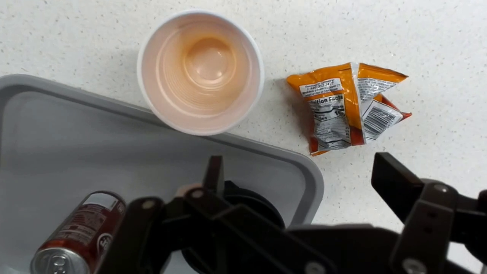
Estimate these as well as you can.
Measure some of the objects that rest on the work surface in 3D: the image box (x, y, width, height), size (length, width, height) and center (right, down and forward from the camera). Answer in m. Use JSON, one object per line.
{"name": "orange snack bag", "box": [287, 63, 124, 93], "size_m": [0.105, 0.104, 0.063], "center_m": [0.115, -0.037, 0.307]}

